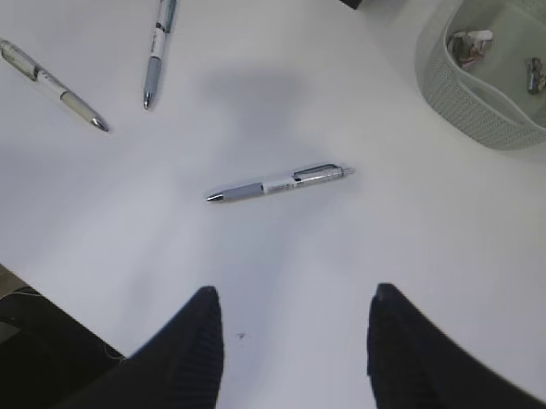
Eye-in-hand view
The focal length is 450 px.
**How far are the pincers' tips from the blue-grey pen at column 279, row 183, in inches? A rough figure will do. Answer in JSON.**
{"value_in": 13}

